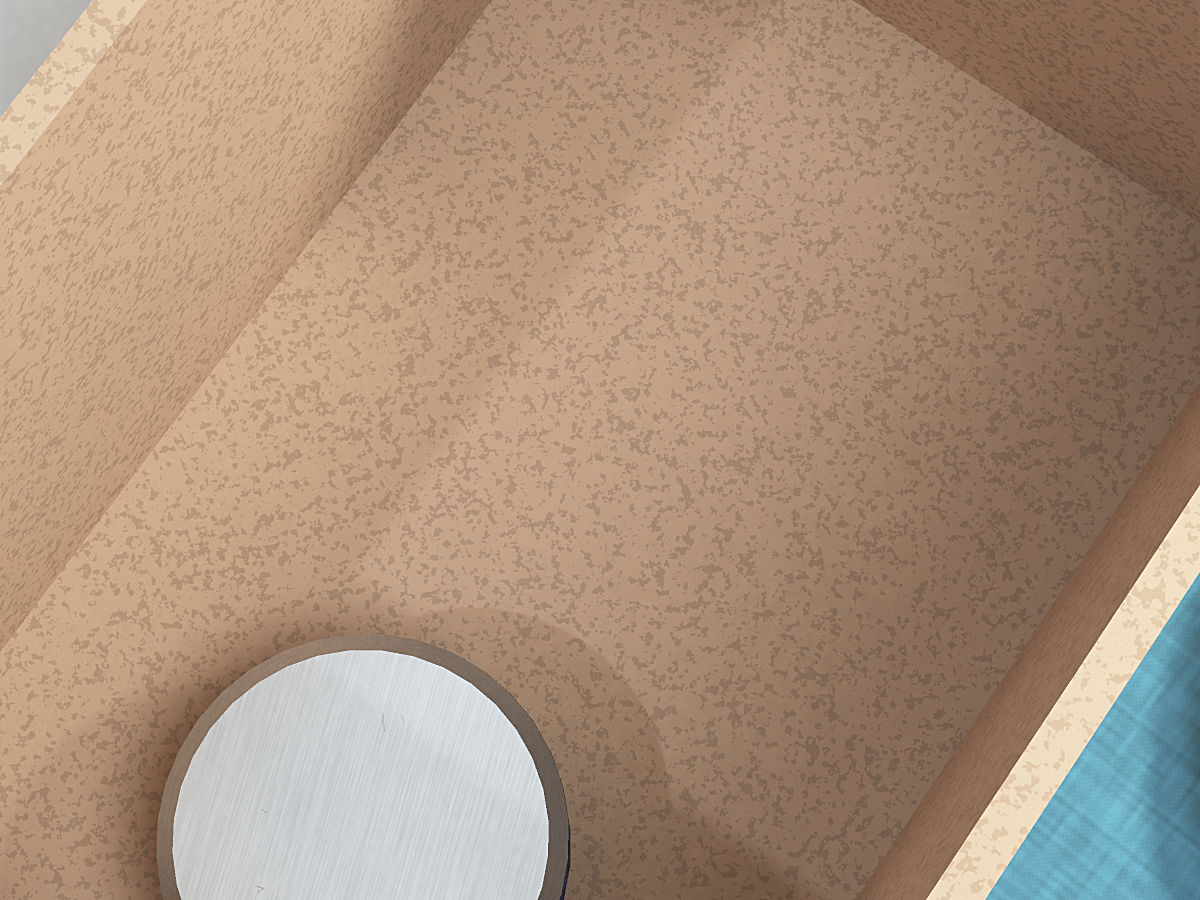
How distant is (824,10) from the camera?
0.595 meters

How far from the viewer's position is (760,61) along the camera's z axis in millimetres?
593

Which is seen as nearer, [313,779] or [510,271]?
[313,779]

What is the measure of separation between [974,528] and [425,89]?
0.162 metres

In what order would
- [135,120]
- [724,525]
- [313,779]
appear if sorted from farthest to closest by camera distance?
[724,525]
[313,779]
[135,120]

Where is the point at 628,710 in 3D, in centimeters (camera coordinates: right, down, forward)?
(0.6, 5.7, 55.9)

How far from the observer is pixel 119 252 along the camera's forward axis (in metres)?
0.478

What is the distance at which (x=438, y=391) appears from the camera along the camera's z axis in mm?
575

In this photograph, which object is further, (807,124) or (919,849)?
(807,124)

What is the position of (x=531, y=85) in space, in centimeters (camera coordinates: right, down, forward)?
(-1.6, -8.5, 59.1)

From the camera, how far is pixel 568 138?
0.589 metres

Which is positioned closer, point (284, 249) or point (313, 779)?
point (313, 779)

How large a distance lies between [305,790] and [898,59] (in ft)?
0.719

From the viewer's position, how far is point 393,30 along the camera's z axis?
0.544 metres

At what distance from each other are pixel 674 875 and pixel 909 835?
59mm

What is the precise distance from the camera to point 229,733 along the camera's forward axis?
1.718 ft

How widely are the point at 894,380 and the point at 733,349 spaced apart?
37 millimetres

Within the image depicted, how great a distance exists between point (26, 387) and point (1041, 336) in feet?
0.760

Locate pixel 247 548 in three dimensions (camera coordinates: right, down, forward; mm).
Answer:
(-79, 22, 568)

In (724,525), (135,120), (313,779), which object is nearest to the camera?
(135,120)

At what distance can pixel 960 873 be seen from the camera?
0.386m

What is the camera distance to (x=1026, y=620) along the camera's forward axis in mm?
564
